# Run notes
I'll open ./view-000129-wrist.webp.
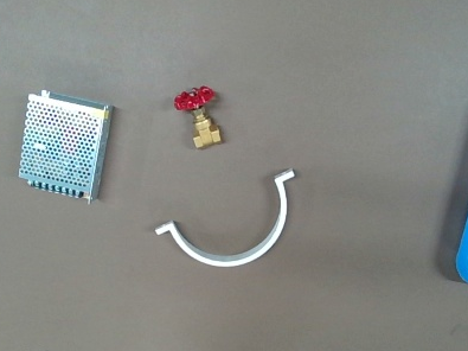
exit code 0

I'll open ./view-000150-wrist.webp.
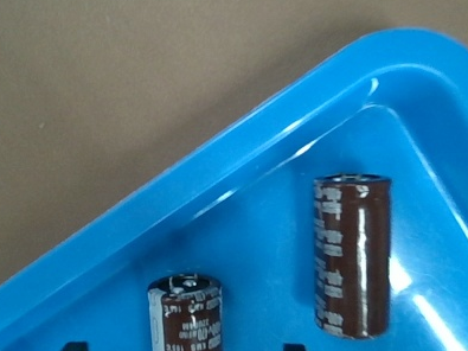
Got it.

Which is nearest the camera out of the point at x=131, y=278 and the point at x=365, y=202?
The point at x=365, y=202.
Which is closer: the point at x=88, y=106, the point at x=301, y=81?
The point at x=301, y=81.
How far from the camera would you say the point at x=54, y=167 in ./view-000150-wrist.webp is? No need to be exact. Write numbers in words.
One hundred ninety-five millimetres.
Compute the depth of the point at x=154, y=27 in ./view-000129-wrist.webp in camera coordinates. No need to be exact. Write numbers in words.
Five hundred ninety-five millimetres.
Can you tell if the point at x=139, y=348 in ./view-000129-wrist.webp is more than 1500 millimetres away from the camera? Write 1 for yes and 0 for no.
0
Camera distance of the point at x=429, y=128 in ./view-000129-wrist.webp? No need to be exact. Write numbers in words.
Six hundred eleven millimetres.
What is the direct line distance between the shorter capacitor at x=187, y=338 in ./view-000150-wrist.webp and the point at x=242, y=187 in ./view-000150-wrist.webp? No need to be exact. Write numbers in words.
Sixty-five millimetres.
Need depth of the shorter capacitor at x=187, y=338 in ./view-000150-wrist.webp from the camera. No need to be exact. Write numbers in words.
One hundred seventy-three millimetres.
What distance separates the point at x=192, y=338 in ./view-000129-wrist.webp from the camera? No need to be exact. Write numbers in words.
Six hundred fifty-six millimetres.
